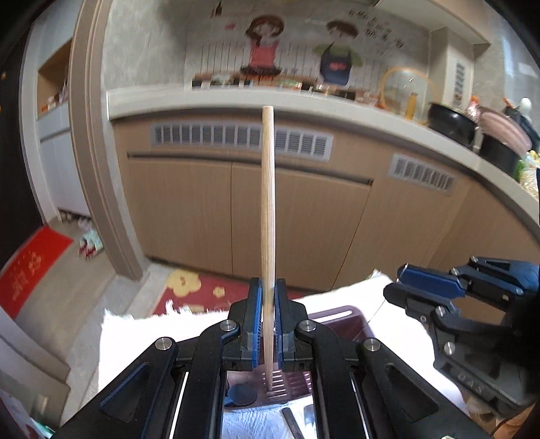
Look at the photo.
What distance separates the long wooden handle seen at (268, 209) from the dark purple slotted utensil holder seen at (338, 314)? Approx. 184 mm
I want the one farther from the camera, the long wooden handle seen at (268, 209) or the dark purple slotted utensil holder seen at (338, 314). The dark purple slotted utensil holder
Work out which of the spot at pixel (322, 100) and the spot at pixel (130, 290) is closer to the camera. The spot at pixel (322, 100)
